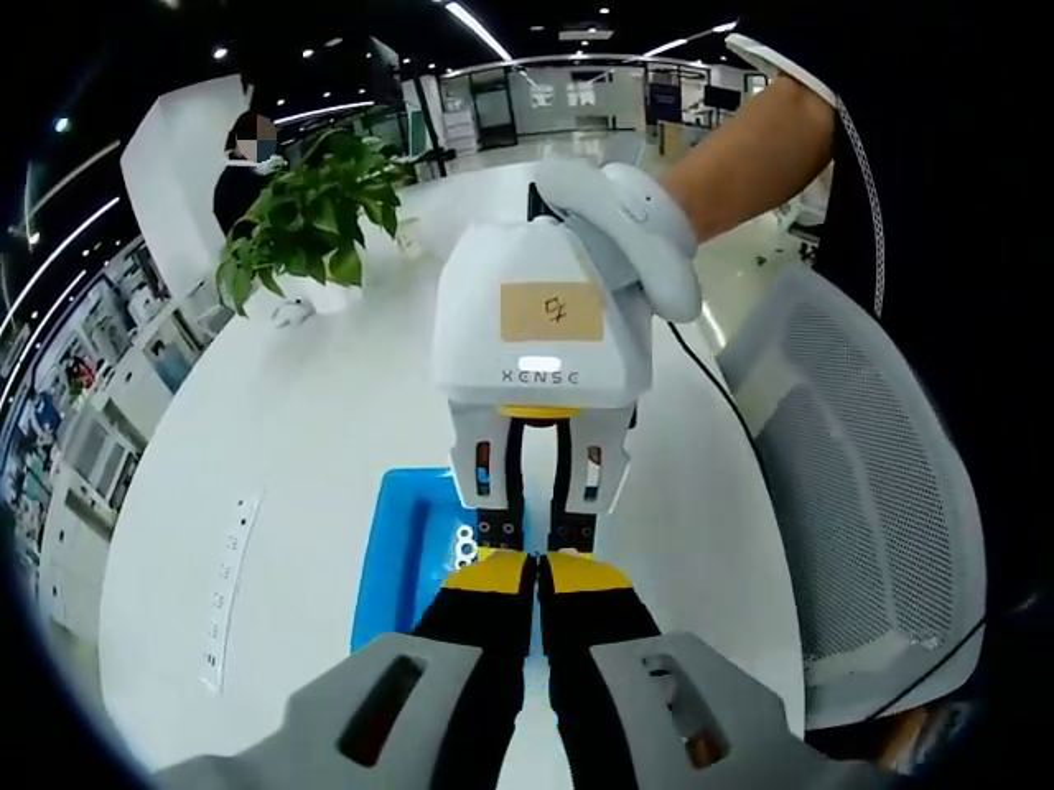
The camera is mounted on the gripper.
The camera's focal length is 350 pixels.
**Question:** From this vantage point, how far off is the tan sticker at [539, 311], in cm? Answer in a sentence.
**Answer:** The range from the camera to the tan sticker at [539, 311] is 8.5 cm.

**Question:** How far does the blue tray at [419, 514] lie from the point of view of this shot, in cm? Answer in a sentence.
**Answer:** The blue tray at [419, 514] has a depth from the camera of 29.8 cm.

